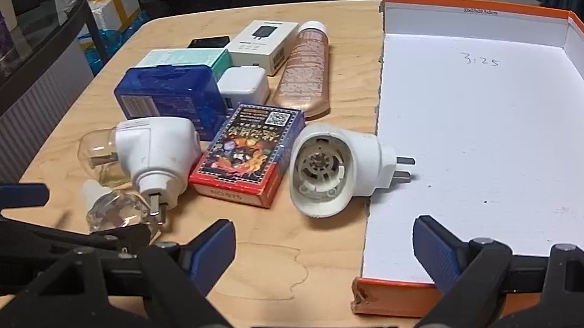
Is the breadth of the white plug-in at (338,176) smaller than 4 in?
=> yes
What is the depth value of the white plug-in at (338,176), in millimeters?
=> around 230 mm
